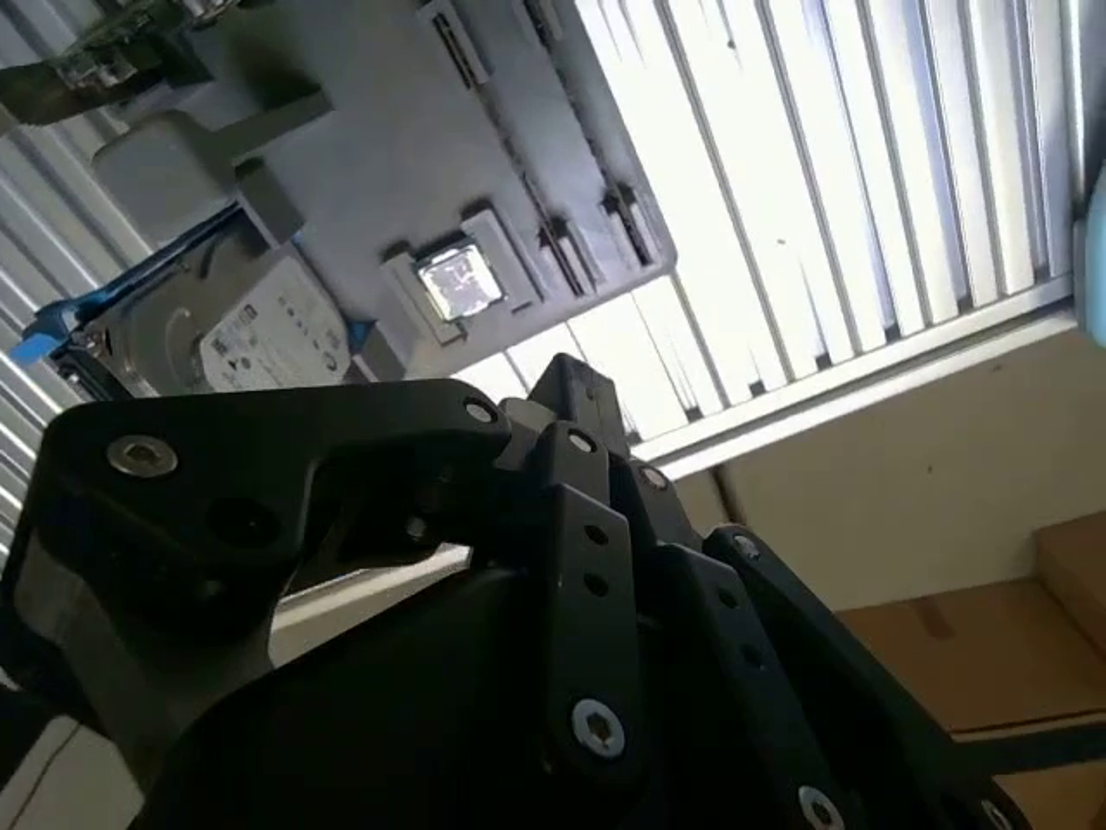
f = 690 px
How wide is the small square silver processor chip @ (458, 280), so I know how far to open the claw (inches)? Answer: 1.3 inches.
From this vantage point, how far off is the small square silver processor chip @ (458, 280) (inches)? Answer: 13.5 inches.
